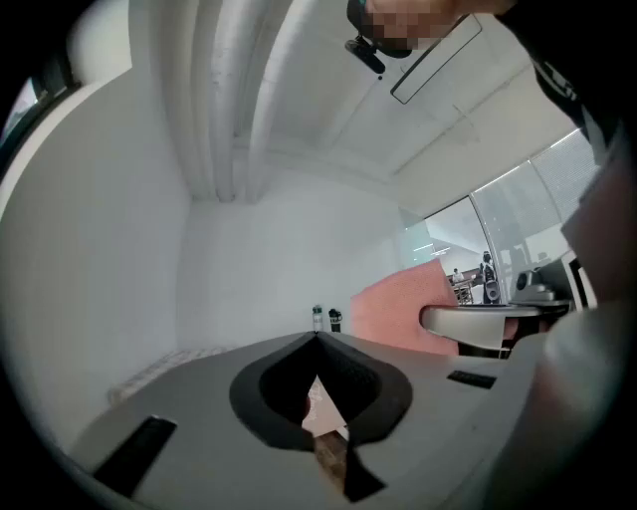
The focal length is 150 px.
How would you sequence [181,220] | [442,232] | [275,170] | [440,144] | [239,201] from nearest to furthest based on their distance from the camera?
1. [181,220]
2. [239,201]
3. [275,170]
4. [440,144]
5. [442,232]

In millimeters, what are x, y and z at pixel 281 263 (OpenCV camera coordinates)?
(-290, 68, 1133)

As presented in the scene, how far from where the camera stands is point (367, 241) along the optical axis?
1.613m

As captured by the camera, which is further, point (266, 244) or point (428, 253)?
point (428, 253)

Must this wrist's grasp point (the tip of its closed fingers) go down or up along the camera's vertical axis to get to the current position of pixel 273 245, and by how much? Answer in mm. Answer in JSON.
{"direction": "up", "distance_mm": 125}

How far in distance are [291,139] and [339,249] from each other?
153.5 cm

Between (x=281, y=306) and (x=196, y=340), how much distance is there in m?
0.631

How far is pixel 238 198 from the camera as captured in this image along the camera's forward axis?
1104 mm

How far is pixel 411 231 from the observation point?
7.030 feet

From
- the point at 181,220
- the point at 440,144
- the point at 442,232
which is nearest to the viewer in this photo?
the point at 181,220

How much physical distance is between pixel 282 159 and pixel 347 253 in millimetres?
1208

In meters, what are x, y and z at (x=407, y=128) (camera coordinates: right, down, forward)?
(1.304, -1.852, 1.631)

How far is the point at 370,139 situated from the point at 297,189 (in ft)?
5.114

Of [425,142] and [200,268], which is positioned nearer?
[200,268]

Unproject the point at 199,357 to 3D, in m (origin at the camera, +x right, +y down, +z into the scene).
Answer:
(-0.669, 0.576, 0.612)

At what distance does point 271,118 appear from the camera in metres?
0.518

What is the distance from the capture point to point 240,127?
1.312 metres

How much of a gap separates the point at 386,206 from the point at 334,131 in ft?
3.979

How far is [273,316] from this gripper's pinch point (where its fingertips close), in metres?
1.031

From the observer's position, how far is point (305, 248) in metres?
1.258

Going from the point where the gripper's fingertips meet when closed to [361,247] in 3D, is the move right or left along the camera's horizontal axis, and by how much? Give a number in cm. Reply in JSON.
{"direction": "right", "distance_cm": 44.5}

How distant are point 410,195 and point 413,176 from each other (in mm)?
359

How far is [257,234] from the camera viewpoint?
1.108m

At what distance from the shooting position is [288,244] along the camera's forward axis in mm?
1201

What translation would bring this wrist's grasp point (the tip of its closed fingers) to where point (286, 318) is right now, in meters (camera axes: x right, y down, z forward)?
(-0.248, 0.414, 0.930)

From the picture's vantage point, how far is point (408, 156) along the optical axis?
2.135 meters

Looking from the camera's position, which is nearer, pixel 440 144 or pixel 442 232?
pixel 440 144
